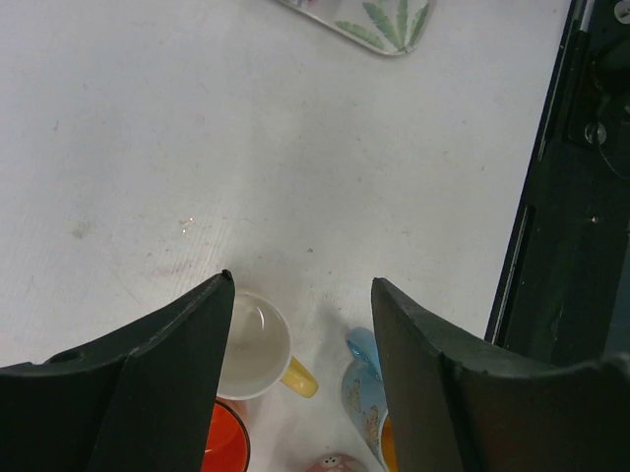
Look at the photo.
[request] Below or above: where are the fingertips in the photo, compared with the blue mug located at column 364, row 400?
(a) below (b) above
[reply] (b) above
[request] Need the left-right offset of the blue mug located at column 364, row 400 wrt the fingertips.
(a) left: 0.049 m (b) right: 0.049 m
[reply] (b) right: 0.049 m
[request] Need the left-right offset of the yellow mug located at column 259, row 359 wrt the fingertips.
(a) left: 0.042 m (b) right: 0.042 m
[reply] (a) left: 0.042 m
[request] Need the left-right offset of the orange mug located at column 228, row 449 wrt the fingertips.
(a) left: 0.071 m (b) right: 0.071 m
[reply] (a) left: 0.071 m
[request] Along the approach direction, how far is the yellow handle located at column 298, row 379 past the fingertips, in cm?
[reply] 2.6 cm.
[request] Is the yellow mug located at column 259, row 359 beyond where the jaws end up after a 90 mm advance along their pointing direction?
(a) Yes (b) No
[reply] (b) No
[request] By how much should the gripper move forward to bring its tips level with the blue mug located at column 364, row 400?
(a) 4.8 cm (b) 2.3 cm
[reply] (b) 2.3 cm
